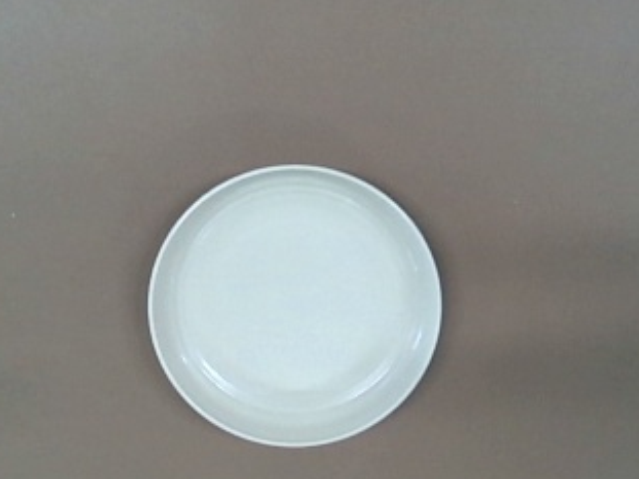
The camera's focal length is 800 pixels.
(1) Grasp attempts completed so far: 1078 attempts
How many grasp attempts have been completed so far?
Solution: So far, 1078 grasp attempts have been completed.
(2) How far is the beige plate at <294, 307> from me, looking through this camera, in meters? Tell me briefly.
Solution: Roughly 0.559 metres.
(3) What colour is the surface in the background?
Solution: Greyish brown
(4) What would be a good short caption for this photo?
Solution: Empty round plate on a plain surface
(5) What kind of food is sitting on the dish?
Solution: None, the dish is empty
